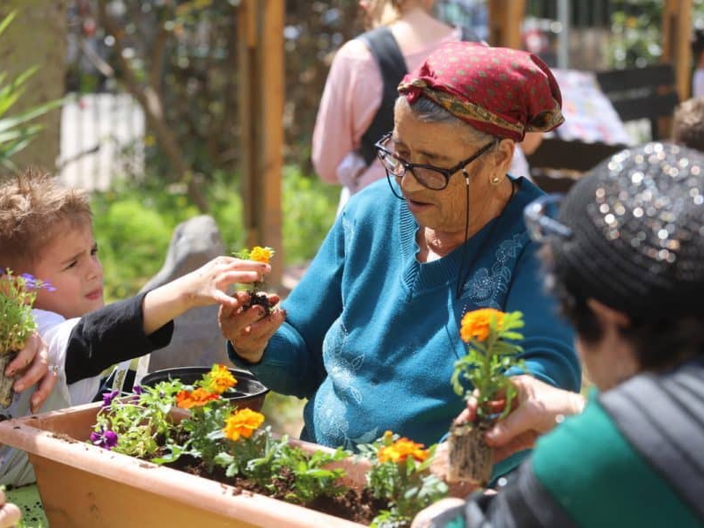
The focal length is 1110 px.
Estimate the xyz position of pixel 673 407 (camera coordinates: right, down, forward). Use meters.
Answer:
(0.39, 0.17, 1.35)

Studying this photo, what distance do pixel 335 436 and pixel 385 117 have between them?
1.92 meters

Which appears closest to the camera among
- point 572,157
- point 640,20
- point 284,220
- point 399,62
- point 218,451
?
point 218,451

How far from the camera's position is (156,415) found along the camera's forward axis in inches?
91.1

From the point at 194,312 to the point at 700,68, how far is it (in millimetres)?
5659

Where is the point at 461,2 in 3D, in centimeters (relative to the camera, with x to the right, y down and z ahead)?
(117, -280, 1191)

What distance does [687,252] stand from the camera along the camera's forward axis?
1337mm

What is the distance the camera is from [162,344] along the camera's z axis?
248cm

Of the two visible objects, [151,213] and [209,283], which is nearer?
[209,283]

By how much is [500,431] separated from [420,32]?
2480 millimetres

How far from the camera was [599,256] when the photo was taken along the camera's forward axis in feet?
4.55

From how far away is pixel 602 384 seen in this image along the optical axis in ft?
4.89

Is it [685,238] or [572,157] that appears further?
[572,157]

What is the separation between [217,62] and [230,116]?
0.55 meters

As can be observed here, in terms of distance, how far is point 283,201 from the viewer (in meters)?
9.59

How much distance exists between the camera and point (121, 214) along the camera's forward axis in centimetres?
927

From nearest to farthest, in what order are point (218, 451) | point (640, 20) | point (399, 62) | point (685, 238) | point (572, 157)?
point (685, 238) < point (218, 451) < point (399, 62) < point (572, 157) < point (640, 20)

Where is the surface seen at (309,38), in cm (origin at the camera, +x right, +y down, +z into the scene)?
(-42, -221, 1092)

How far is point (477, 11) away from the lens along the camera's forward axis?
40.3ft

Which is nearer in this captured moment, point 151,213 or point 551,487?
point 551,487

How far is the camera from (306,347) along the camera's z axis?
2.66m

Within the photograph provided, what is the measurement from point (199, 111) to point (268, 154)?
184 inches

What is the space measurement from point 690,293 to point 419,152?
1.08 m
